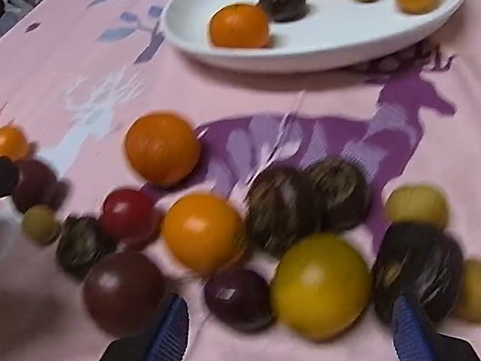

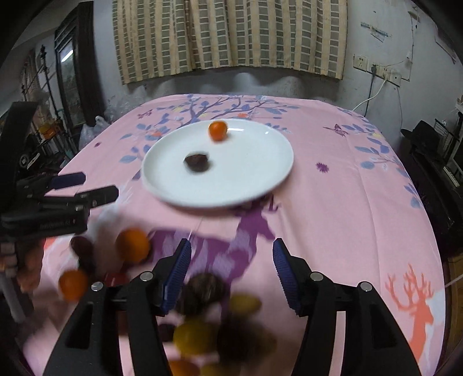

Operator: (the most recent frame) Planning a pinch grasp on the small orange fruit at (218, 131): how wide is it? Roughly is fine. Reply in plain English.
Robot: Something like 4cm.
